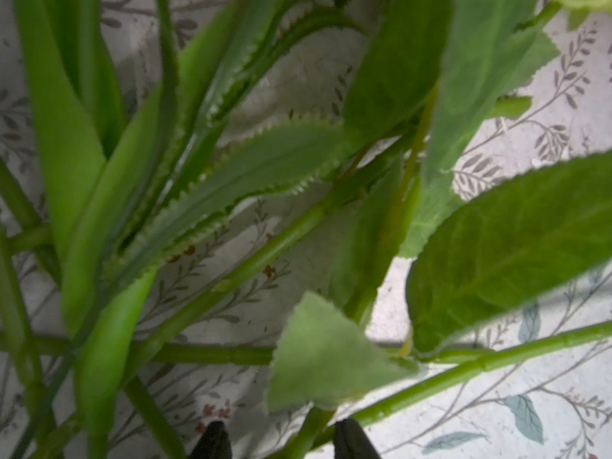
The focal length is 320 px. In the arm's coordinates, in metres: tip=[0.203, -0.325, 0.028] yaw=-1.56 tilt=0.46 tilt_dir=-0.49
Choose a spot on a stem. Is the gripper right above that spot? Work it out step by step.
Stem: at (318, 418)
Where the gripper would land: (269, 409)
Error right in the picture ≈ 0.016 m
Error up in the picture ≈ -0.001 m
Picture right, in the arm's axes = (cos(yaw), sin(yaw)) = (cos(-1.56), sin(-1.56)) = (0.011, -1.000)
Picture up, in the arm's axes = (-sin(yaw), cos(yaw)) = (1.000, 0.011)
Move = error right * picture right + error up * picture up = 0.016 * (0.011, -1.000) + (-0.001) * (1.000, 0.011) = (-0.001, -0.016) m
New position = tip + move = (0.203, -0.325) + (-0.001, -0.016) = (0.202, -0.341) m
Length of the move = sqrt((-0.001)^2 + (-0.016)^2) = 0.016 m
Lined up (within 0.02 m)? 0.016 < 0.02, so yes
